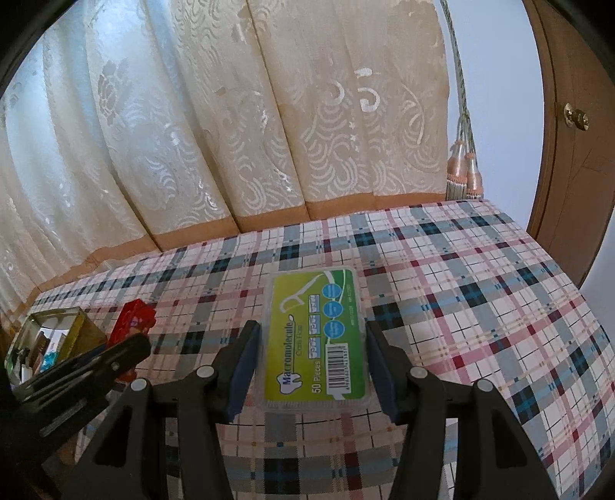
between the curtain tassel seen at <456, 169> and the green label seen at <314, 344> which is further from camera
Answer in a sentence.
Depth comparison of the curtain tassel seen at <456, 169> and the green label seen at <314, 344>: the farther is the curtain tassel.
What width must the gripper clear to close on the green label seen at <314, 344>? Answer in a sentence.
A grasp on the green label seen at <314, 344> requires a jaw opening of about 0.043 metres.
